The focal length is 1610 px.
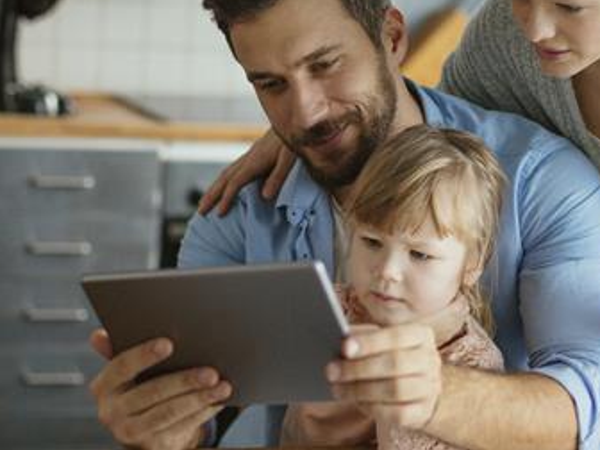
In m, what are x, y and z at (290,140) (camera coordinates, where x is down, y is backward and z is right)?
(-0.11, -2.08, -0.01)

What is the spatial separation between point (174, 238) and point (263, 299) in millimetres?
2346

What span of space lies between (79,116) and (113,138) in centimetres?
13

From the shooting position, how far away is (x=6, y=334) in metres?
3.79

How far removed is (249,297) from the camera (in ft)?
4.95

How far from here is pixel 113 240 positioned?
378 cm

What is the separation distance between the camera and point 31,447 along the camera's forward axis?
3865mm

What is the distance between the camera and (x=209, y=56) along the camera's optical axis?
14.6 feet

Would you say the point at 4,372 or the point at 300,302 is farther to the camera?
the point at 4,372

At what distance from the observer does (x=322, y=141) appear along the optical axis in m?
2.06

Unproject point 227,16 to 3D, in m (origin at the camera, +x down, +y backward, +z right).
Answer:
(-0.26, -2.05, -0.09)

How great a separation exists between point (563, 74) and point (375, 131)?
0.82 feet

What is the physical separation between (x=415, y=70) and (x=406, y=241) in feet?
8.60

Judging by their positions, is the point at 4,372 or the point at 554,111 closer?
the point at 554,111

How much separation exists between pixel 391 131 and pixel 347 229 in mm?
145

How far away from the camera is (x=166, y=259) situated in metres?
3.87

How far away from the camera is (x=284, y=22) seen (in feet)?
6.62

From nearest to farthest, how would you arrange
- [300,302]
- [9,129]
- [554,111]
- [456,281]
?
[300,302] < [456,281] < [554,111] < [9,129]

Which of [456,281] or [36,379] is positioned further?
[36,379]

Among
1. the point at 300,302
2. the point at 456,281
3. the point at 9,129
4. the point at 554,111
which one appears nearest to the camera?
the point at 300,302

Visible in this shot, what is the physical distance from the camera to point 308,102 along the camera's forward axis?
6.66ft

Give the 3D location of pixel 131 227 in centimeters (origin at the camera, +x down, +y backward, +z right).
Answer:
(1, -378, -39)

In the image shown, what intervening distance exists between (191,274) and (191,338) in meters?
0.13
